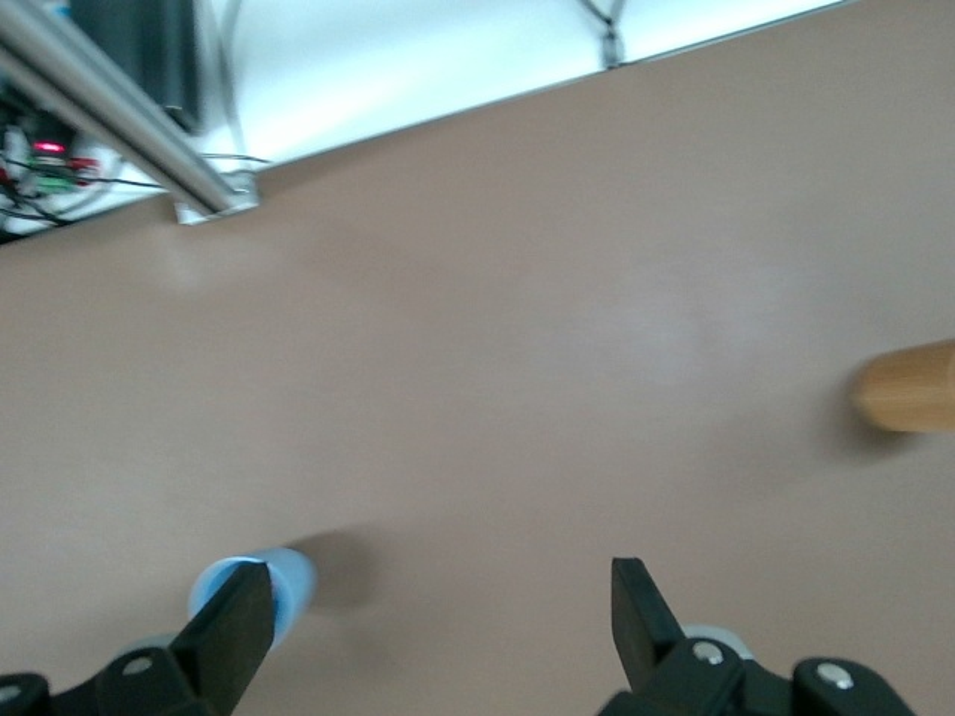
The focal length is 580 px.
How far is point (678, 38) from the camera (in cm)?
62.6
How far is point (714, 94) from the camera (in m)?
0.62
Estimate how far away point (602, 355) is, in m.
0.59
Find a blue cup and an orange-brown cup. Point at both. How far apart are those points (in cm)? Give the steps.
Blue cup: at (294, 583), depth ~ 49.9 cm
Orange-brown cup: at (907, 387), depth ~ 51.3 cm
Difference across the image ~ 57.1 cm
Depth difference = 51.3 - 49.9 = 1.4 cm
Straight-line distance = sqrt(difference across the image**2 + depth difference**2) = sqrt(57.1**2 + 1.4**2) = 57.1 cm
